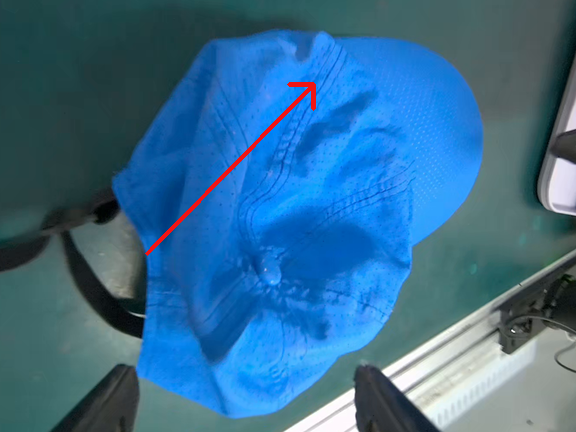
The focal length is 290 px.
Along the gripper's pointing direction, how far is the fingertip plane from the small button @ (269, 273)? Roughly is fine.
Around 0.05 metres.
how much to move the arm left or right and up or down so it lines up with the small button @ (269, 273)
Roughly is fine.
0.01 metres right / 0.00 metres up.
